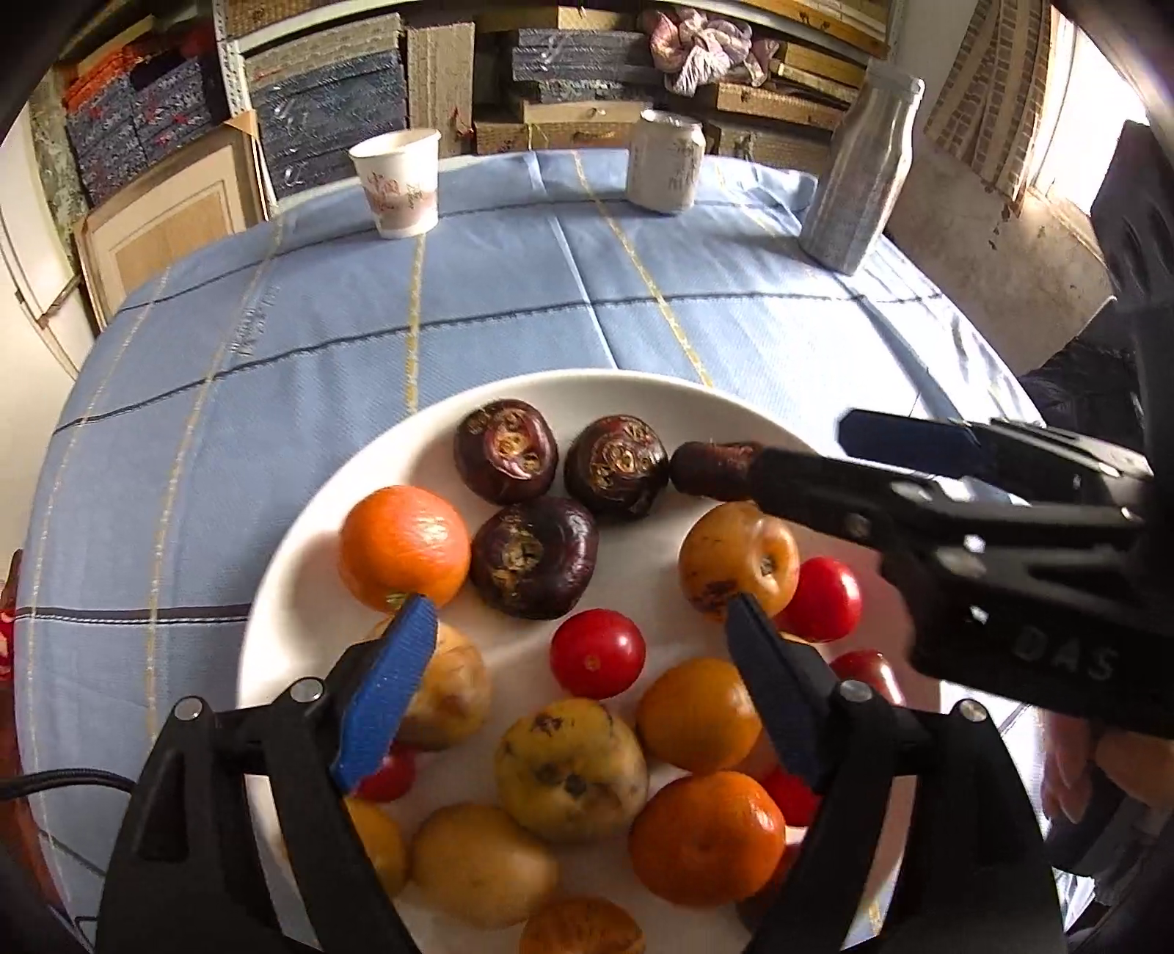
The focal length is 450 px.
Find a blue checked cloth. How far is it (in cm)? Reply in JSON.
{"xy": [234, 382], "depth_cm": 22.5}
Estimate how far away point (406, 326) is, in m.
0.25
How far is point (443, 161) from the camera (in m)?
0.93
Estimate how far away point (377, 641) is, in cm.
8.7
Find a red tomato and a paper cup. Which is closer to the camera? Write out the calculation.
Red tomato: at (596, 647), depth: about 12.8 cm
Paper cup: at (393, 164), depth: about 25.4 cm
Compare the depths: 12.8 < 25.4
Closer: red tomato
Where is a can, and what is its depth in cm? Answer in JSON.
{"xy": [666, 150], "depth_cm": 29.6}
